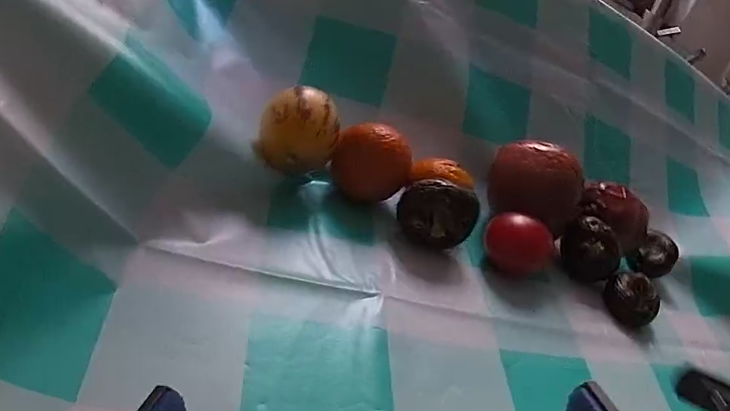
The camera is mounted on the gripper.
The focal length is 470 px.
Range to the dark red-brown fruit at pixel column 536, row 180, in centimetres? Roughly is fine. 26 centimetres
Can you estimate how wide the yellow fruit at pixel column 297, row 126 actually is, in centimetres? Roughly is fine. 4 centimetres
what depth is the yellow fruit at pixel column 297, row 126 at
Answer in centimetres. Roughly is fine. 22 centimetres
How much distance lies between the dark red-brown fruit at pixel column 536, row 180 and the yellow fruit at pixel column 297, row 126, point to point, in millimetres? 138 millimetres
